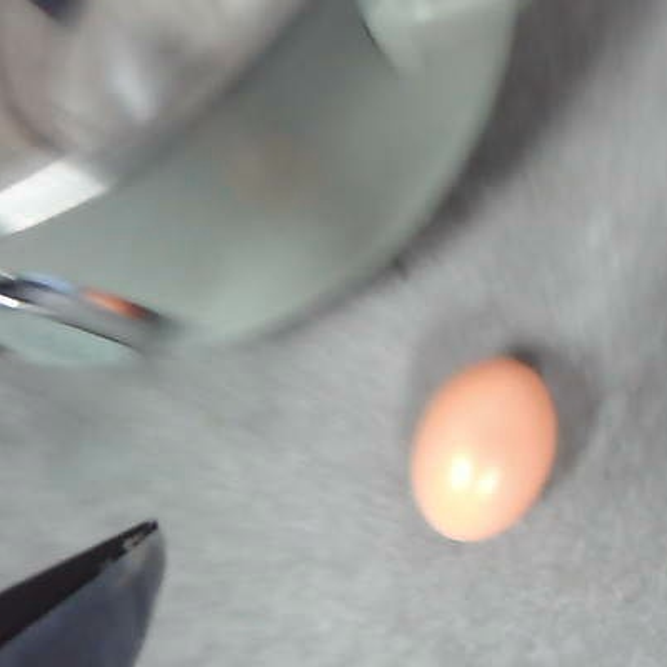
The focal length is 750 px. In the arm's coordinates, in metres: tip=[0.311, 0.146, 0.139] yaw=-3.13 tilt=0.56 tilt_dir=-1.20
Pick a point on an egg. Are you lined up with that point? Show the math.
Egg: at (484, 447)
Where the gripper would land: (506, 530)
Error right in the image: about -0.005 m
Error up in the image: about 0.024 m
Image right, in the arm's axes = (cos(yaw), sin(yaw)) = (cos(-3.13), sin(-3.13)) = (-1.000, -0.012)
Image up, in the arm's axes = (-sin(yaw), cos(yaw)) = (0.012, -1.000)
Move = error right * image right + error up * image up = -0.005 * (-1.000, -0.012) + 0.024 * (0.012, -1.000) = (0.005, -0.024) m
New position = tip + move = (0.311, 0.146) + (0.005, -0.024) = (0.316, 0.122) m
Distance to move = sqrt(0.005^2 + (-0.024)^2) = 0.025 m
Lined up (within 0.02 m)? 0.025 >= 0.02, so no
